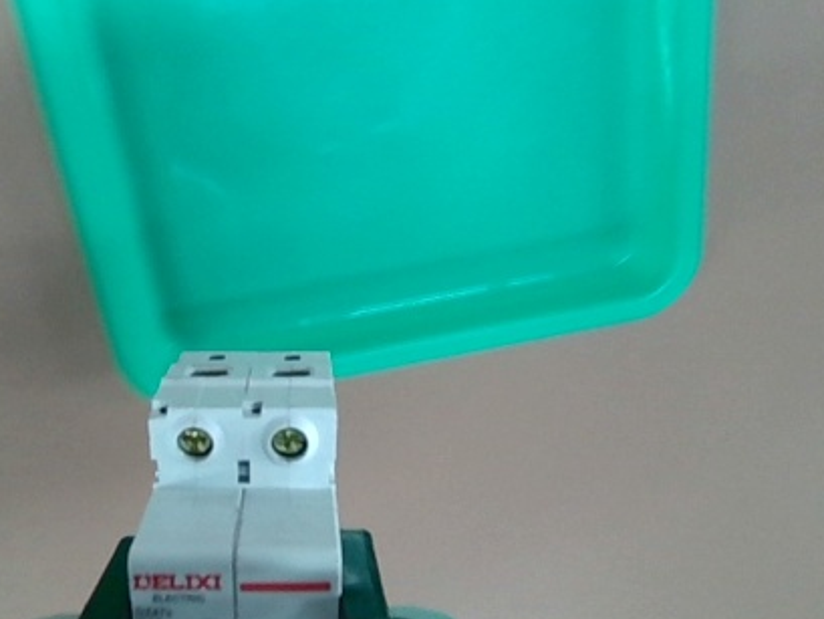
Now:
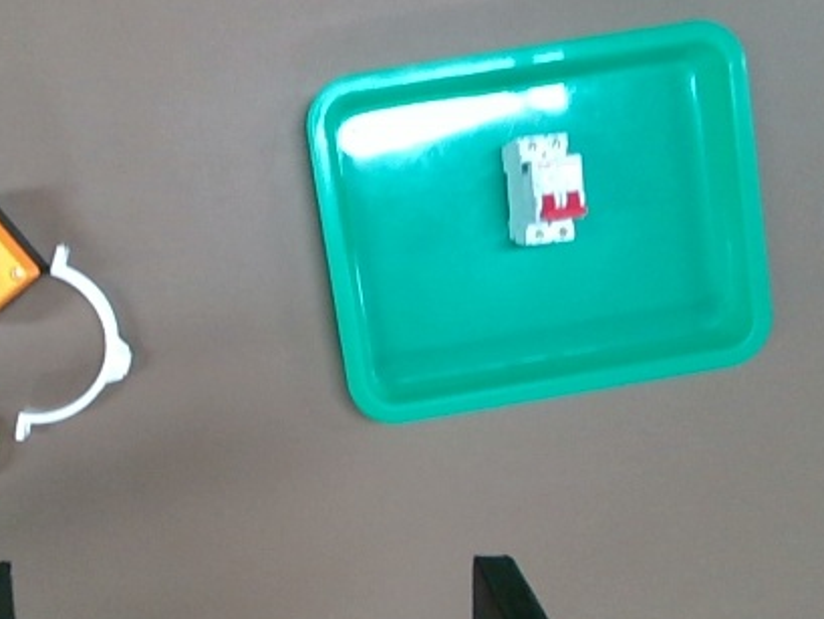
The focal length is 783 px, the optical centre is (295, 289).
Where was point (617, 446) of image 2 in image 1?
[489, 406]
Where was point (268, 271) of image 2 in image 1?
[0, 200]
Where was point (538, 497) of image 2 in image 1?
[388, 466]
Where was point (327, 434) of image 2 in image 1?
[110, 407]
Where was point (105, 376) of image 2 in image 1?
out of view
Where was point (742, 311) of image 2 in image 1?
[665, 243]
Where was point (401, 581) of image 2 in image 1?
hidden
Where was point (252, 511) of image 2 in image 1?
[24, 497]
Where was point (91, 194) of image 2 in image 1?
out of view
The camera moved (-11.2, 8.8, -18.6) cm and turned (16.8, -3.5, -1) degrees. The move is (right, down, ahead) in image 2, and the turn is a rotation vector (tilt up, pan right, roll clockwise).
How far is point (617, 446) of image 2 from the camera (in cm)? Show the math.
Same point in image 1: (489, 406)
Lens distortion: small
Without the rotation = (489, 406) rotated by (-16.8, 3.5, 1) degrees = (558, 668)
Shift in y = 668 - 446 = 222 px
Pixels from centre = 668 - 289 = 379 px
Depth = (focal length * move down - pixels from centre * move ahead) / shift = (783 * 8.8 - 379 * (-18.6)) / 222 = (6890.4 - (-7049.4)) / 222 = 13939.8 / 222 = 62.8 cm
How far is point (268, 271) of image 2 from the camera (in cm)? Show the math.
Same point in image 1: (0, 200)
Lens distortion: small
Without the rotation = (0, 200) rotated by (-16.8, 3.5, 1) degrees = (51, 426)
Shift in x = 51 - 268 = -217 px
Pixels from centre = 51 - 295 = -244 px
Depth = (focal length * move right - pixels from centre * move ahead) / shift = (783 * (-11.2) - (-244) * (-18.6)) / (-217) = (-8769.6 - 4538.4) / (-217) = -13308 / (-217) = 61.3 cm
